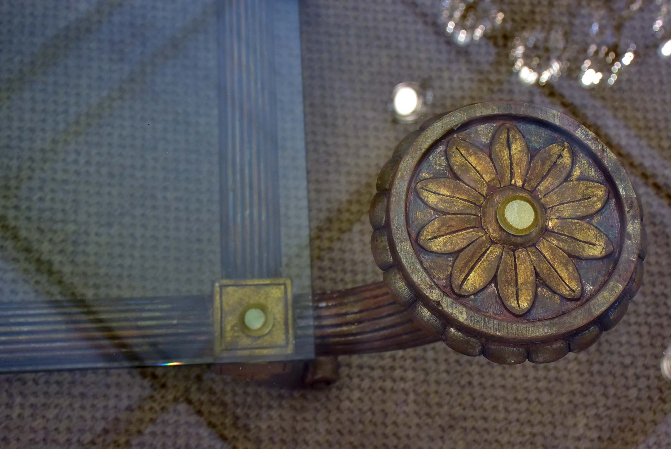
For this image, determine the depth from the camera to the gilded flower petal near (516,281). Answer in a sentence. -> The camera is separated from the gilded flower petal near (516,281) by 49.4 centimetres.
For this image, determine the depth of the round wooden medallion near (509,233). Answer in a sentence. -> The camera is separated from the round wooden medallion near (509,233) by 49.3 centimetres.
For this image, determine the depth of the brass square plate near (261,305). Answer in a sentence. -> The camera is separated from the brass square plate near (261,305) by 55.9 centimetres.
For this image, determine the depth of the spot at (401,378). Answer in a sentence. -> The camera is separated from the spot at (401,378) by 65.5 centimetres.
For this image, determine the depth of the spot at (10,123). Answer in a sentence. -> The camera is separated from the spot at (10,123) by 62.5 centimetres.
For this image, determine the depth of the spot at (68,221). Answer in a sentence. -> The camera is separated from the spot at (68,221) by 61.6 centimetres.
